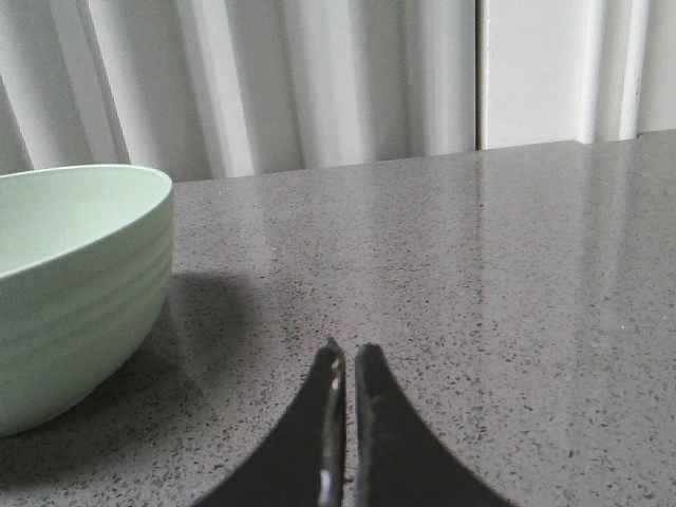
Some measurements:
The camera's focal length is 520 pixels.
The z-distance from the camera to pixel (66, 210) is 13.5 inches.
Checking pixel (57, 61) against pixel (8, 399), the farther from the camera turns out to be pixel (57, 61).
Measured from the camera, pixel (560, 109) is 24.8 inches away.
Between pixel (8, 399) and pixel (560, 109), the distance is 24.4 inches.
The scene depth at pixel (175, 396) is 10.5 inches.
Pixel (361, 358) has a depth from the camera of 4.1 inches.
